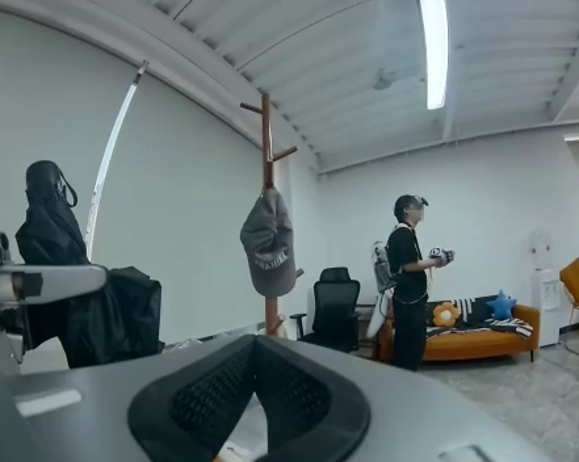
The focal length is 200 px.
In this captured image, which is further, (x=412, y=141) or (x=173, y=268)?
(x=412, y=141)

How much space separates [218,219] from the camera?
154.8 centimetres

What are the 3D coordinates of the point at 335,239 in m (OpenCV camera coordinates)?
(0.678, 0.123, 2.918)

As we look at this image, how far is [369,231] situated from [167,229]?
2.483m

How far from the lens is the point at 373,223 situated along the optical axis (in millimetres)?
2722

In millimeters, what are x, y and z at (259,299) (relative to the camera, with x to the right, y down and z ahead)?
(-283, 673, 1841)

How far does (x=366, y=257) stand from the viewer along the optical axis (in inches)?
104.74

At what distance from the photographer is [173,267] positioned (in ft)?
3.730

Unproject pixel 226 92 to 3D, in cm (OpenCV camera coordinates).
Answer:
(-53.6, -128.1, 154.7)

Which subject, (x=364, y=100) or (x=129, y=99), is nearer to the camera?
(x=129, y=99)

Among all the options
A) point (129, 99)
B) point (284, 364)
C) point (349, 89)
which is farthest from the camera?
point (349, 89)

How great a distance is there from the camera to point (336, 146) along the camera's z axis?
286.4cm

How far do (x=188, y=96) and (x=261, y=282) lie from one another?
5.728 ft

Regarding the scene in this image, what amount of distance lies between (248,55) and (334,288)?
95.77 inches

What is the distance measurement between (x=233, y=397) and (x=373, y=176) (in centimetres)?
317.7

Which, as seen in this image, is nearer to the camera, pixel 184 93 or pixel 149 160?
pixel 149 160

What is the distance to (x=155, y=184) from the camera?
1.095 m

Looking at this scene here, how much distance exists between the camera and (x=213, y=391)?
6.3 cm

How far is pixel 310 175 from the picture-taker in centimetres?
294.6

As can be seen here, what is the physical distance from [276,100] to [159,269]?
205.0 centimetres

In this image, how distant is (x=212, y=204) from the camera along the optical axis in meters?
1.511

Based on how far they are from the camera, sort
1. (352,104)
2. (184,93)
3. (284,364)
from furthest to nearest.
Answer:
(352,104) > (184,93) > (284,364)

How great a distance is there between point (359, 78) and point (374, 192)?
5.049 ft
